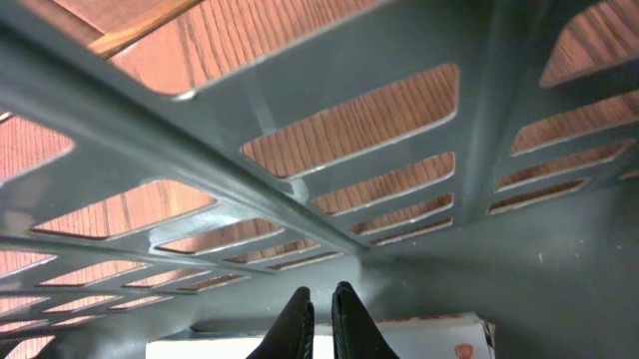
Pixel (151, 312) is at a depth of 14.9cm.
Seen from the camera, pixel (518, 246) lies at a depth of 11.0cm.
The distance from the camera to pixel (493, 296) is 10.9cm.
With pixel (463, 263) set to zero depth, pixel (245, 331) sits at 2.2cm.
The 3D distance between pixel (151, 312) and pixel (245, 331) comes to 4.9cm.
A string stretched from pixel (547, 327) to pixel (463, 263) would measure 3.0cm.
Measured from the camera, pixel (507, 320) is 10.6cm away.
